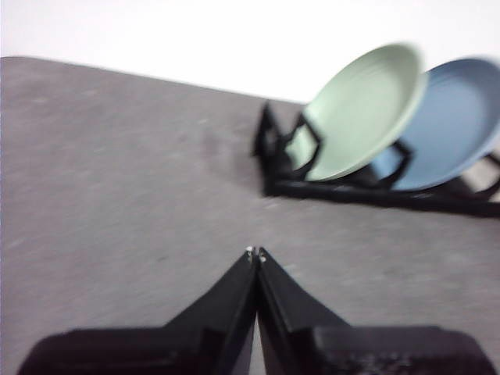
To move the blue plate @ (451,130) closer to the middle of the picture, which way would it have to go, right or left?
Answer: Left.
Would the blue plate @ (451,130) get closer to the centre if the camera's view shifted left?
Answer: No.
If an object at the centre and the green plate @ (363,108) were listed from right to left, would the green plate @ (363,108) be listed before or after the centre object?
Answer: Before.
